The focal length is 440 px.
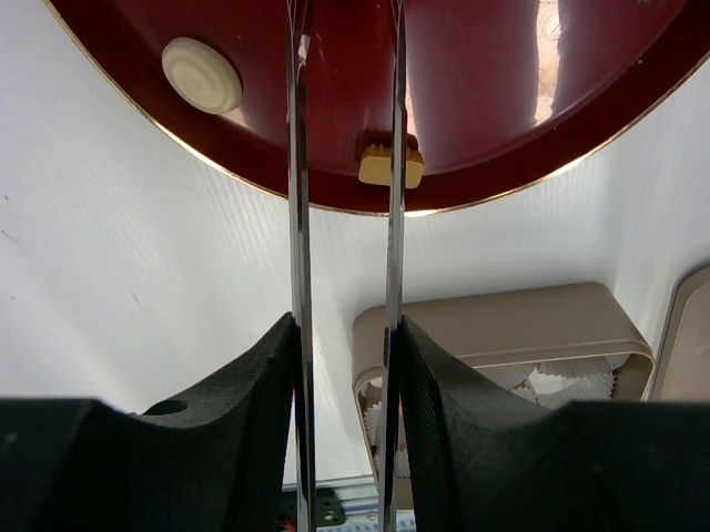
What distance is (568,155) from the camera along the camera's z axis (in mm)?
213

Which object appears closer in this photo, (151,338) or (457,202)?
(457,202)

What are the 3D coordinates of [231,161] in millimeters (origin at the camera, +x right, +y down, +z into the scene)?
(-62, -53, 216)

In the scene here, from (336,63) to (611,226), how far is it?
19.1cm

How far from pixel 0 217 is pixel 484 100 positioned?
0.29 metres

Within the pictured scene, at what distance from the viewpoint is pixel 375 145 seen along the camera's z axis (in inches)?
8.76

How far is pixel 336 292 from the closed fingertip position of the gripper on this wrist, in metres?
0.15

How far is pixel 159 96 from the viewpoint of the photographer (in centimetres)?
20.1

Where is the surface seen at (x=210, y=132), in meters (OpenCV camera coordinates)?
(-0.072, -0.067, 0.215)

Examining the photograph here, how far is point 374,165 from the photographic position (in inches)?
8.61

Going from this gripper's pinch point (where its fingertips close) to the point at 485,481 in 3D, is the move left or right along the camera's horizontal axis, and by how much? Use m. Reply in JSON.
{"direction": "right", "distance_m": 0.020}

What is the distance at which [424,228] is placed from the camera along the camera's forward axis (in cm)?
26.6

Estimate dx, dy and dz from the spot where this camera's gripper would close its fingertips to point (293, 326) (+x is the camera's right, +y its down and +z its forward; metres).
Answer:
(-0.015, -0.001, -0.021)

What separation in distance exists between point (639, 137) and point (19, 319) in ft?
1.37

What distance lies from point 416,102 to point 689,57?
0.389 ft

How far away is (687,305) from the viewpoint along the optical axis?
0.30 metres

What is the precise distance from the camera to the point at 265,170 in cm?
22.4

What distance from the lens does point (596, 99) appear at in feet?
0.70

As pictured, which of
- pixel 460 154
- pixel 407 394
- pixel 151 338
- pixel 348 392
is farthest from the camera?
pixel 348 392

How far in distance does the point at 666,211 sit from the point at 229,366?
0.28m

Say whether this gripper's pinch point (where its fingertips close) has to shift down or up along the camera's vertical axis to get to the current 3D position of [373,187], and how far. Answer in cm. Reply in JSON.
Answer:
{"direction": "up", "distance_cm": 6.1}

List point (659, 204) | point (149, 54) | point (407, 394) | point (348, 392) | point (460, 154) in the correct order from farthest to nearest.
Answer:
point (348, 392), point (659, 204), point (460, 154), point (149, 54), point (407, 394)

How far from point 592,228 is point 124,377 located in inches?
14.26

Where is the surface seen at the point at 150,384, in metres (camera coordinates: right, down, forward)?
(-0.169, 0.095, 0.356)

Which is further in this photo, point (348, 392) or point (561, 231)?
point (348, 392)

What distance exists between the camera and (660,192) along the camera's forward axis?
0.25 metres

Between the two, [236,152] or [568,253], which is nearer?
[236,152]
